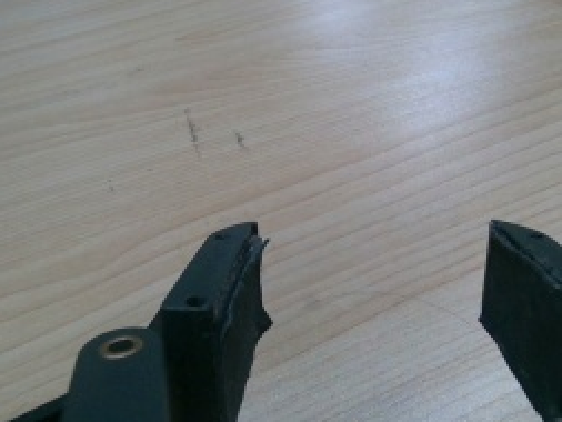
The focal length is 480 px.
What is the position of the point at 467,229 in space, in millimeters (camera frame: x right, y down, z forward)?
(73, 7, 183)

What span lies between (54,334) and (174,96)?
14.7 centimetres

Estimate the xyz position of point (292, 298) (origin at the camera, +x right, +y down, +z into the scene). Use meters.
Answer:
(0.004, 0.032, 0.175)

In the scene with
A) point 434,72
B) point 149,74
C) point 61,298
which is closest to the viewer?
point 61,298

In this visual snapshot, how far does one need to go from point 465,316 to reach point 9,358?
160mm

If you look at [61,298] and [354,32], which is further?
[354,32]

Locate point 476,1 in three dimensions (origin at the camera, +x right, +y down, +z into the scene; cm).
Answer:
(12.7, -13.7, 30.8)

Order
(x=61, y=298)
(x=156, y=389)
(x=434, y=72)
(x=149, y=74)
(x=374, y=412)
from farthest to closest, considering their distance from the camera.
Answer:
1. (x=149, y=74)
2. (x=434, y=72)
3. (x=61, y=298)
4. (x=374, y=412)
5. (x=156, y=389)

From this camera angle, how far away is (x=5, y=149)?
0.861ft

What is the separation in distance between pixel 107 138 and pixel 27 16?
0.183 metres

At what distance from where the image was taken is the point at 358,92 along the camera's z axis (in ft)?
0.839

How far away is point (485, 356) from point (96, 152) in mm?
203

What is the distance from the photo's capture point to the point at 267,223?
201mm

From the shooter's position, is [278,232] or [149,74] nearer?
[278,232]

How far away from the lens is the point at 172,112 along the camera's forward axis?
26.5cm

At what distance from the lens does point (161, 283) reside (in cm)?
18.8

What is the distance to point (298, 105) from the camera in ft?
0.835

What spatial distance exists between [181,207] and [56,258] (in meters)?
0.054

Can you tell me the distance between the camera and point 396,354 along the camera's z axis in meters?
0.154

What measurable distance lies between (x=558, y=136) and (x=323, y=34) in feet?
0.506

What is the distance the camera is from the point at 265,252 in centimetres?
19.1

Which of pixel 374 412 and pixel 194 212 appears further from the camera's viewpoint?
pixel 194 212

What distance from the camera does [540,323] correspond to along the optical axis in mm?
78
